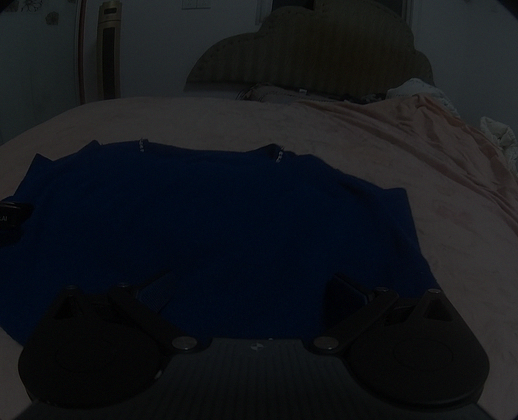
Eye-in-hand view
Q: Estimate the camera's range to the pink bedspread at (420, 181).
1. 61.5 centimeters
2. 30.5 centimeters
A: 2
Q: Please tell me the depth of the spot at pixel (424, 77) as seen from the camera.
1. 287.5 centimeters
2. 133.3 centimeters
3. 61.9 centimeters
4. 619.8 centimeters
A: 2
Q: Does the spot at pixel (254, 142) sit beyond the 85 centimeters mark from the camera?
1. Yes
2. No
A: 2
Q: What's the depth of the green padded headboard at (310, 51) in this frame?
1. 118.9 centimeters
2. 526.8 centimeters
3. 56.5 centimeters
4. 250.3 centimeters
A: 1
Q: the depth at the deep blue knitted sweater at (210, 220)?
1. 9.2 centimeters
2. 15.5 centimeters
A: 2
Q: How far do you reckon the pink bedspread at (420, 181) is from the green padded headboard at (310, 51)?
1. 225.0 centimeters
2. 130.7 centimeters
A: 2
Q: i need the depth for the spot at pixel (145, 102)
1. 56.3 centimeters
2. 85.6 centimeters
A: 1
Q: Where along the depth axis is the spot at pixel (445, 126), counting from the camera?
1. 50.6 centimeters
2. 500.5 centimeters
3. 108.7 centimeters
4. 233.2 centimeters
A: 1
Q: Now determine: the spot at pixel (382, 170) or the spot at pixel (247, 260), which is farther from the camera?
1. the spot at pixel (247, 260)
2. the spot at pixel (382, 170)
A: 2
